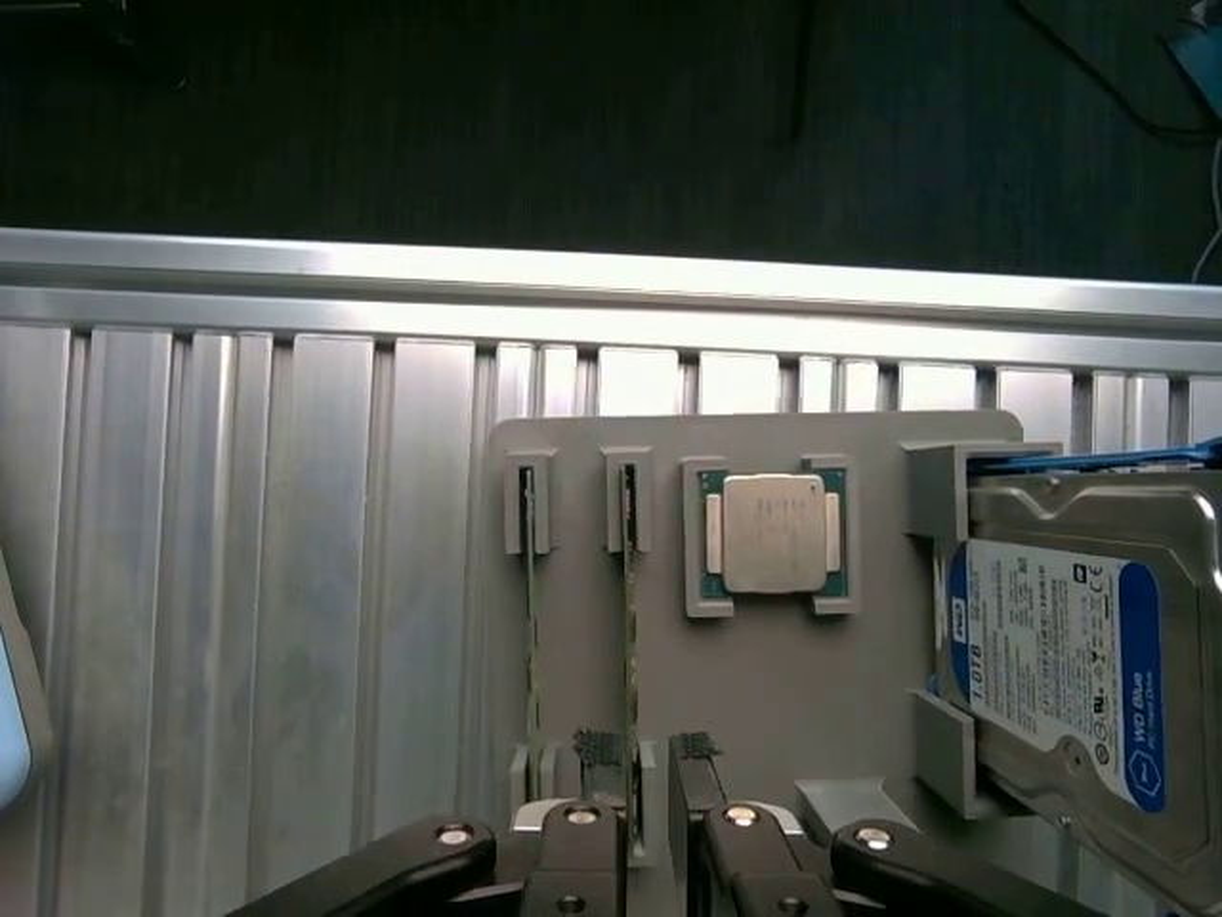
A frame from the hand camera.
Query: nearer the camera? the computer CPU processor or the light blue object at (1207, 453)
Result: the light blue object
